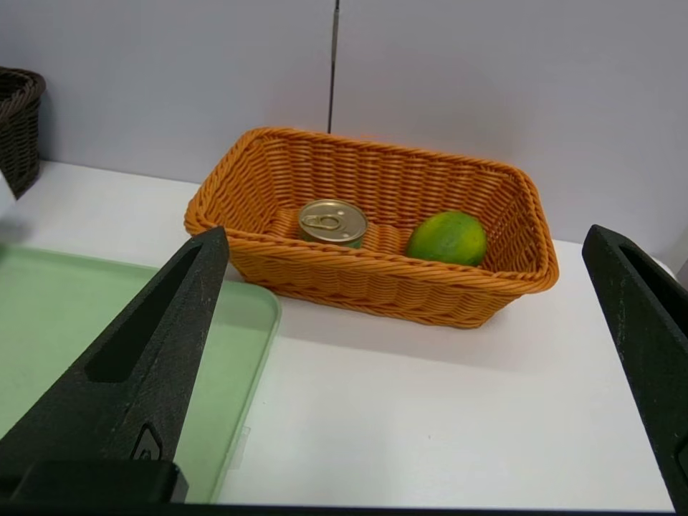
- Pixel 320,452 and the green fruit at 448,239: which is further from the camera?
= green fruit at 448,239
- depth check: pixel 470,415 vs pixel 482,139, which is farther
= pixel 482,139
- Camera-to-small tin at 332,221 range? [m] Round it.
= 0.45
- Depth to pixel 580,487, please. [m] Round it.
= 0.32
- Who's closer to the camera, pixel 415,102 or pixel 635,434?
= pixel 635,434
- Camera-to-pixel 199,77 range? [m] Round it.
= 0.48
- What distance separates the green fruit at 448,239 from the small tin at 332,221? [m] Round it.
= 0.11
